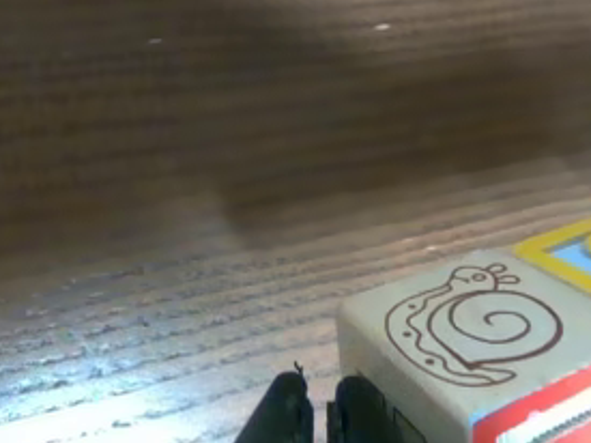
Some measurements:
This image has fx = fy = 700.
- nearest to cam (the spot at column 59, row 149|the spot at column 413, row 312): the spot at column 413, row 312
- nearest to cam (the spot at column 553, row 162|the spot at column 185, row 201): the spot at column 185, row 201
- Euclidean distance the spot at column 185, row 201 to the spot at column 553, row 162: 95 millimetres
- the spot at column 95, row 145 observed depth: 129 millimetres
